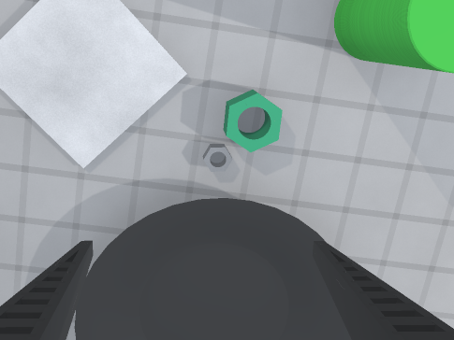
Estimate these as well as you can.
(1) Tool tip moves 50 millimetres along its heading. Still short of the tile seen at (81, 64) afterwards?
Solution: yes
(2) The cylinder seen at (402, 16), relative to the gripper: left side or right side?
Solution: right
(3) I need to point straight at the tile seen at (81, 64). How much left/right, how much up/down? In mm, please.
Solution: left: 69 millimetres, then up: 66 millimetres
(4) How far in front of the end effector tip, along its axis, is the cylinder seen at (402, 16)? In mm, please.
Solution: roughly 26 millimetres
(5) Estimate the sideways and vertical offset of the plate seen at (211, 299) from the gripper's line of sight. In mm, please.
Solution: right: 11 millimetres, then down: 97 millimetres
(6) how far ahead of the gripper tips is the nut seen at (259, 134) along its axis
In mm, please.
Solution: roughly 91 millimetres
